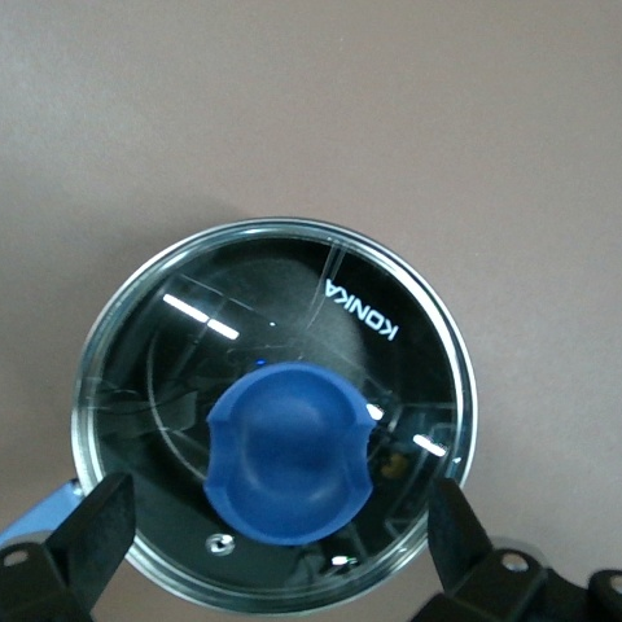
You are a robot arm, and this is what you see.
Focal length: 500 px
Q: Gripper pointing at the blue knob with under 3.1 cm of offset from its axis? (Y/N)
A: Y
